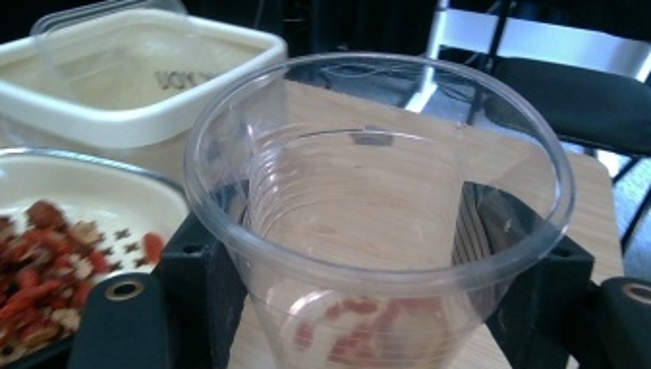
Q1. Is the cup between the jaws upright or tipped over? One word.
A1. Upright

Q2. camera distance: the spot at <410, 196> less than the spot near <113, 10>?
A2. yes

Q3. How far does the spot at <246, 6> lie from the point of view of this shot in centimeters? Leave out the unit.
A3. 152.2

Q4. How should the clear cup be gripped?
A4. Hold it gently by its sides, as its thin walls could buckle if squeezed hard.

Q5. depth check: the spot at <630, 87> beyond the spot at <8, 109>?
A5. yes

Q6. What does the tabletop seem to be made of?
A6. It seems to be made of light-coloured wood or a wood-look laminate.

